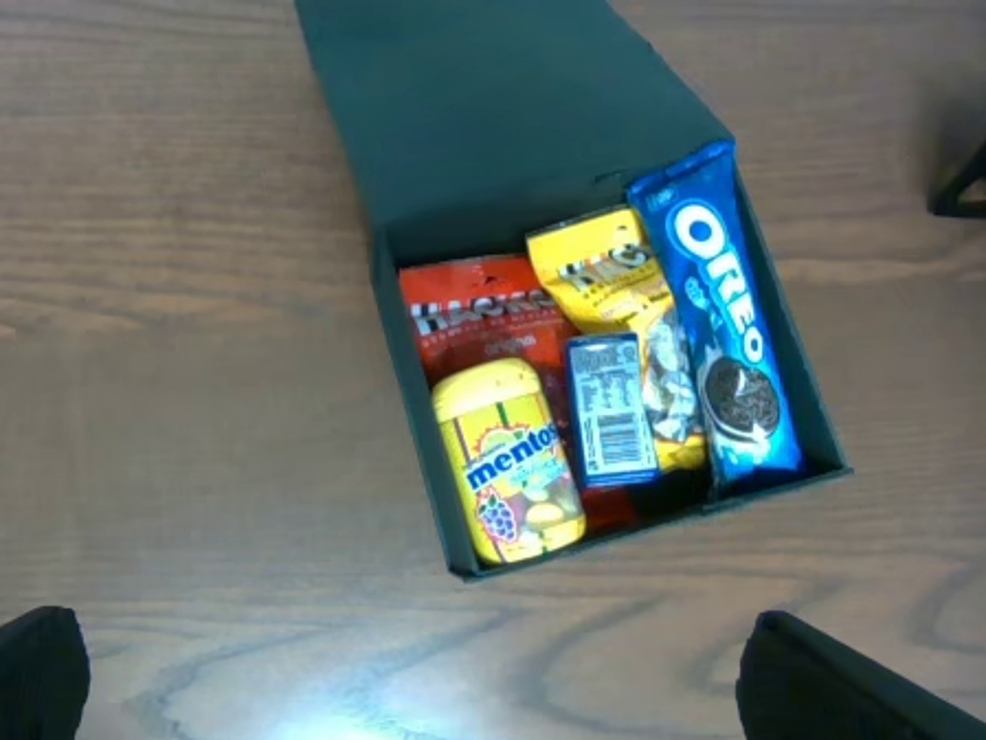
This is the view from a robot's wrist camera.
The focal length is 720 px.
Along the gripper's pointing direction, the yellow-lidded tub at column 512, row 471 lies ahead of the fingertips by 21 centimeters.
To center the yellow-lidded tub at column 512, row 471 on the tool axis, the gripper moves 5 centimeters right and 10 centimeters down.
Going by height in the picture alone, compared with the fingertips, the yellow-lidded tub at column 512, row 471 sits higher.
